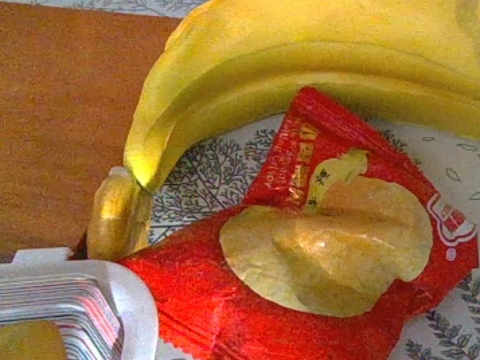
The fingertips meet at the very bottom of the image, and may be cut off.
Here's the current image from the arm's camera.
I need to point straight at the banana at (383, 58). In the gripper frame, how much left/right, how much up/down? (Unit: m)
0.020 meters to the right, 0.026 meters up.
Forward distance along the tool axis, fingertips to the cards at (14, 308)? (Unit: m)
0.016 meters.
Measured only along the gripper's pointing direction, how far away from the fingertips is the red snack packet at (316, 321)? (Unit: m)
0.028 meters.
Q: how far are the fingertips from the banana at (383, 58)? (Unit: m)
0.098 meters.
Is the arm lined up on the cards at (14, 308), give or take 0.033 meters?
No.
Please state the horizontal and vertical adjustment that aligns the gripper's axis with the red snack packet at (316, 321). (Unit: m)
0.002 meters to the left, 0.021 meters down.
